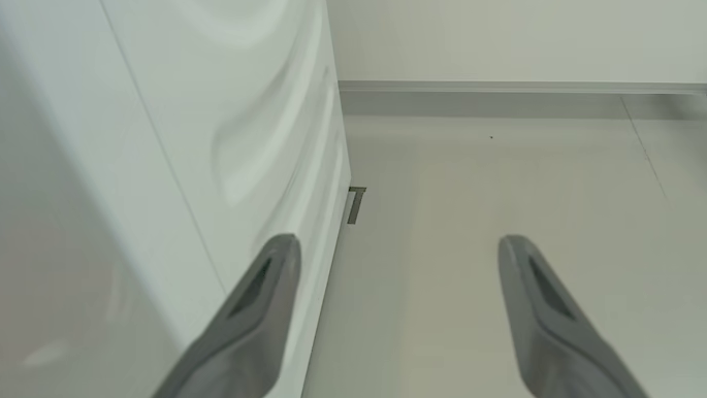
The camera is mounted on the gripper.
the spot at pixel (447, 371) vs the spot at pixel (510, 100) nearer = spot at pixel (447, 371)
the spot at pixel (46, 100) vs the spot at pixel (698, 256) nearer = spot at pixel (46, 100)
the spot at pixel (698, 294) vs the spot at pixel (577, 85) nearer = spot at pixel (698, 294)
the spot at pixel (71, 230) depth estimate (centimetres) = 22.6
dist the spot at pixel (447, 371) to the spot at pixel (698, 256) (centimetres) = 36.6
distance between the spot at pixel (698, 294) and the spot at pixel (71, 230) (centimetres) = 63.8
